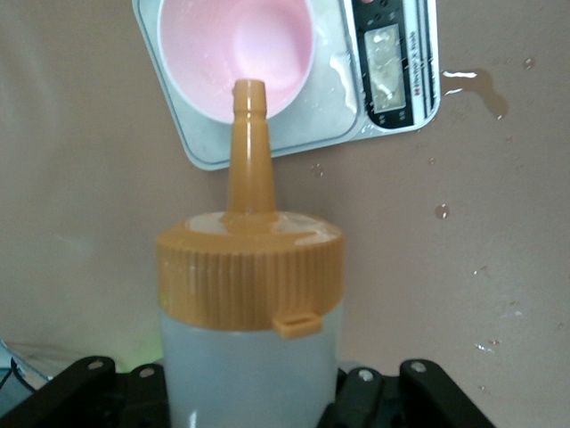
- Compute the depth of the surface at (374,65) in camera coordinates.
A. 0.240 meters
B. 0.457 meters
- A
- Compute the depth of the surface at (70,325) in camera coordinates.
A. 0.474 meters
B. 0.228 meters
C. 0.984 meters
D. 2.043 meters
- A
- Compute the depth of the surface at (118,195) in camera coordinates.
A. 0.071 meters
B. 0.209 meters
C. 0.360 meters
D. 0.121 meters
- C
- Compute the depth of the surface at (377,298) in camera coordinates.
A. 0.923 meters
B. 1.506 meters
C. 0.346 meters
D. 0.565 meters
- C
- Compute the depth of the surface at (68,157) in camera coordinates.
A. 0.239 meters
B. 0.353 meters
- B
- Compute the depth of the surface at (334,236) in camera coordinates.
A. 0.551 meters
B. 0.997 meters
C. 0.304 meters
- C
